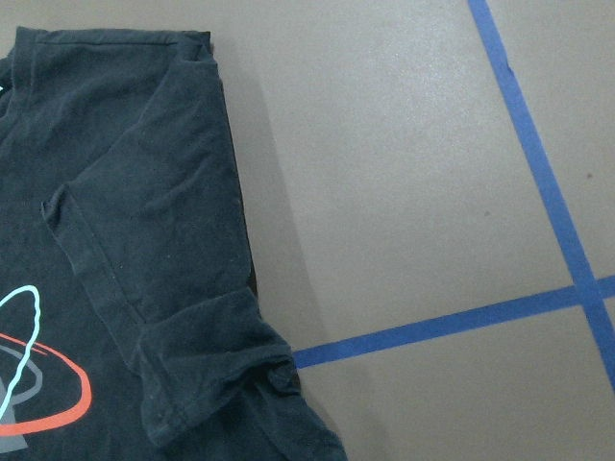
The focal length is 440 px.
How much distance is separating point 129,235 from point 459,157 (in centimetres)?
20.8

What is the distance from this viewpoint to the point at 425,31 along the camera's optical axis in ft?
0.898

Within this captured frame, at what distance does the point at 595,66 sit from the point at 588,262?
110 mm

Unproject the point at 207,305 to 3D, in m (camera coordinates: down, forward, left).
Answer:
(0.042, 0.240, 0.055)

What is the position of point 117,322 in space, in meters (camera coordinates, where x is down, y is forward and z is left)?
(0.058, 0.276, 0.119)

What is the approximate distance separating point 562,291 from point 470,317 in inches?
1.85

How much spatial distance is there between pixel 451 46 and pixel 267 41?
12.0cm

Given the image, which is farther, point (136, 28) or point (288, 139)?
point (136, 28)

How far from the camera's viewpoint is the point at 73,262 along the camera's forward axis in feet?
0.965

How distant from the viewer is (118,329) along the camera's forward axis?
0.903ft

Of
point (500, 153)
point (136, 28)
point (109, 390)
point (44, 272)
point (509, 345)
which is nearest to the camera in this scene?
point (509, 345)

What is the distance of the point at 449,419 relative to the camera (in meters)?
0.225

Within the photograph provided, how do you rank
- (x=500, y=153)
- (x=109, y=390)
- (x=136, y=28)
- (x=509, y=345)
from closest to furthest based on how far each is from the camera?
(x=509, y=345) < (x=500, y=153) < (x=109, y=390) < (x=136, y=28)

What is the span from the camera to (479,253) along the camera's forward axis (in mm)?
238

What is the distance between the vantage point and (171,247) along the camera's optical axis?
0.270 m

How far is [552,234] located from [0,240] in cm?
35.6

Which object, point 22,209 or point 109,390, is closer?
point 109,390

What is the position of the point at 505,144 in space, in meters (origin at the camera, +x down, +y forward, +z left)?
(-0.047, 0.247, -0.110)

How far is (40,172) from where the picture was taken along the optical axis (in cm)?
32.0

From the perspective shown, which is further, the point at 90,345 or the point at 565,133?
the point at 90,345

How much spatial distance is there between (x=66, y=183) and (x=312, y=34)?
0.197 meters

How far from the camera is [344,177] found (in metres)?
0.266

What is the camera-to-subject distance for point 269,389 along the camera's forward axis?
0.229 m
